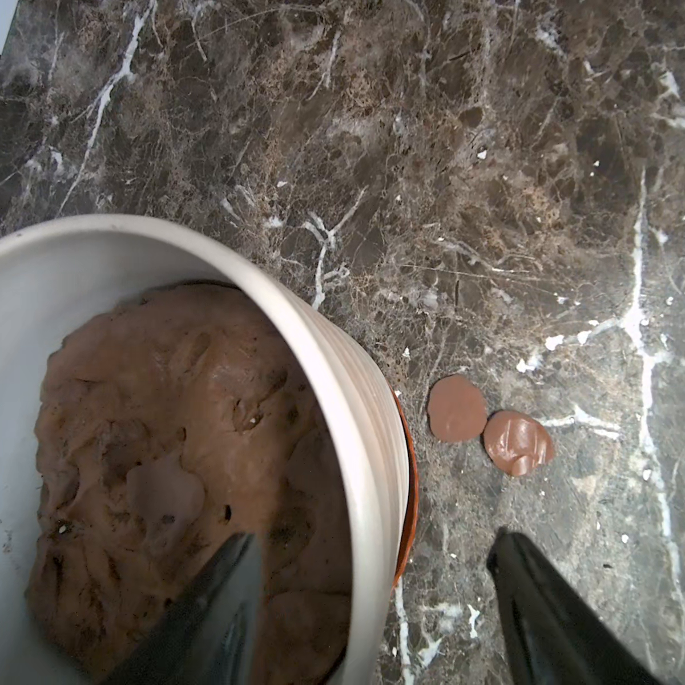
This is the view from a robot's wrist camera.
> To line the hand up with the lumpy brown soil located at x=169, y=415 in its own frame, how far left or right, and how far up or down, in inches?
Go 3.8 in to the left and 1.0 in down.
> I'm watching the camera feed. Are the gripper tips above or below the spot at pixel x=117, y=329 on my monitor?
The gripper tips appear below the spot at pixel x=117, y=329 in the photo.
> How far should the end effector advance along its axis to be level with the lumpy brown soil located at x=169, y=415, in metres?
Looks like 0.081 m.
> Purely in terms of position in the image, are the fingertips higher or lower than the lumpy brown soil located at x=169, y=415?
In the image, the fingertips appear lower than the lumpy brown soil located at x=169, y=415.
